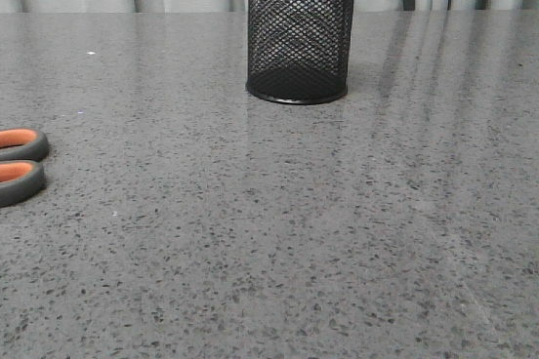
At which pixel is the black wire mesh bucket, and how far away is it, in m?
(298, 21), 0.334 m
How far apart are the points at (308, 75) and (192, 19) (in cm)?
36.9
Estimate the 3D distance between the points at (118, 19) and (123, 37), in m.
0.03
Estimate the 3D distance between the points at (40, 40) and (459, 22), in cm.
62.5
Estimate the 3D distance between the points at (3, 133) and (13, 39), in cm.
45.0
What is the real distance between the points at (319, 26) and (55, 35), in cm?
51.7
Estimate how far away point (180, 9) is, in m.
0.68
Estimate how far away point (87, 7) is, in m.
0.68
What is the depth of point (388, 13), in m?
0.71
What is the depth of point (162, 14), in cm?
71.6
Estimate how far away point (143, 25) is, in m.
0.73
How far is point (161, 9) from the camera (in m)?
0.71
